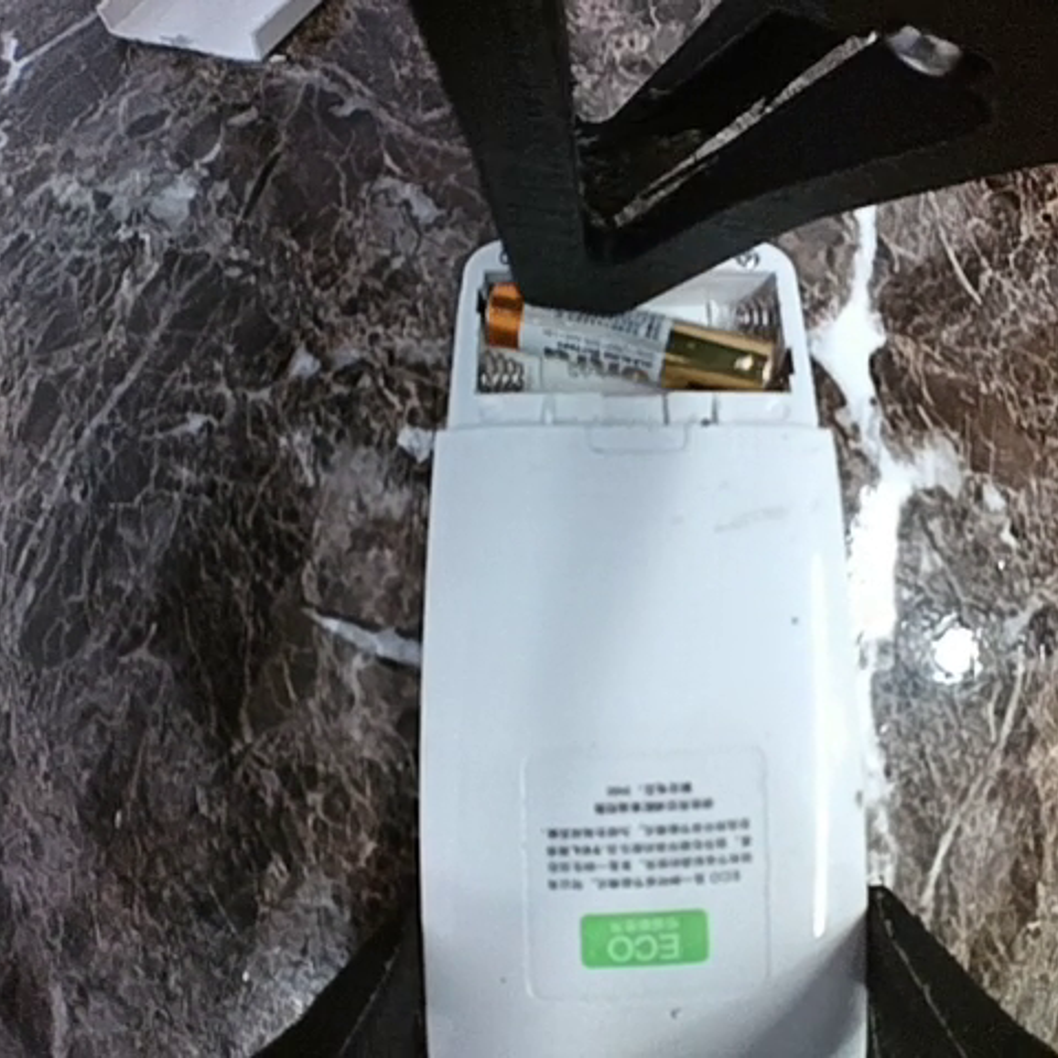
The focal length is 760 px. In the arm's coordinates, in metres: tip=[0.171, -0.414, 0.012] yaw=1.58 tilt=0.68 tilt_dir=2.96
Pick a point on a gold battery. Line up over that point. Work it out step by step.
Gold battery: at (635, 342)
Spot straight below the gripper: (647, 932)
Gap right in the image ≈ -0.001 m
Gap up in the image ≈ 0.081 m
Image right, in the arm's axes = (cos(yaw), sin(yaw)) = (cos(1.58), sin(1.58)) = (-0.009, 1.000)
Image up, in the arm's axes = (-sin(yaw), cos(yaw)) = (-1.000, -0.009)
Move = gap right × image right + gap up × image up = -0.001 × (-0.009, 1.000) + 0.081 × (-1.000, -0.009) = (-0.081, -0.002) m
New position = tip + move = (0.171, -0.414) + (-0.081, -0.002) = (0.090, -0.416) m
Distance to move = √((-0.081)² + (-0.002)²) = 0.081 m
Lined up already (within 0.02 m)? 0.081 ≥ 0.02, so no
